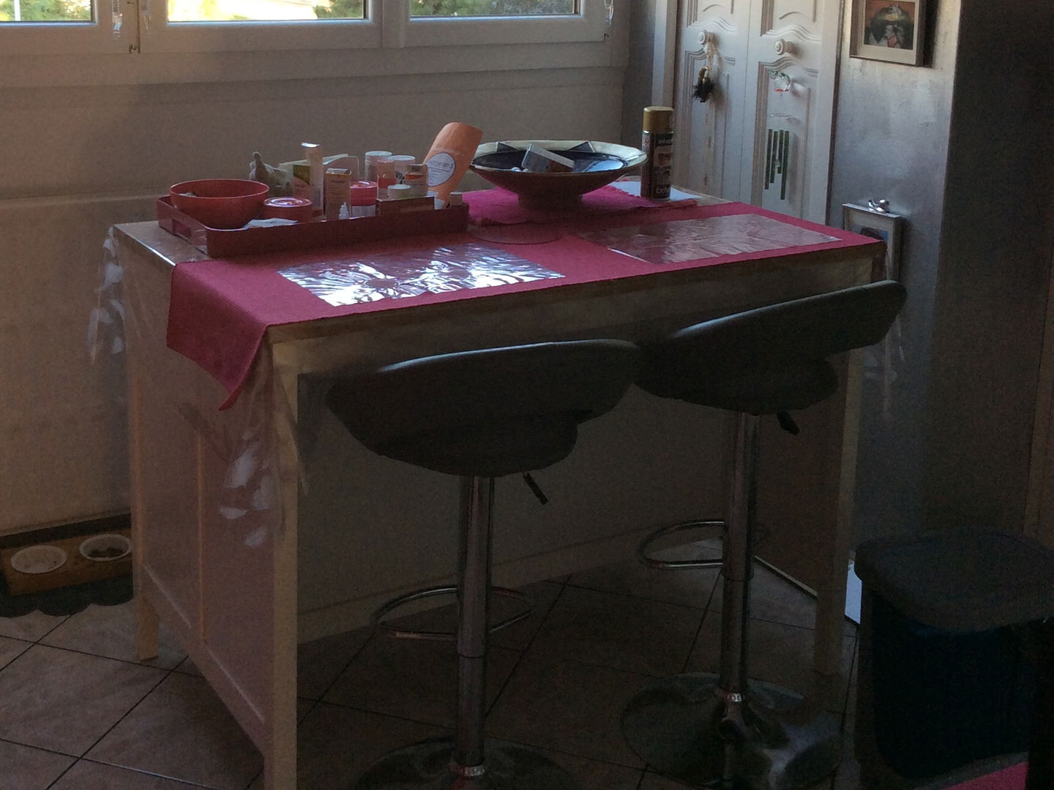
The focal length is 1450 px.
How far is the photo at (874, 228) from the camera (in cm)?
308.2
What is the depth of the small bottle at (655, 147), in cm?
324.7
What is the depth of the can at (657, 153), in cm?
324.7
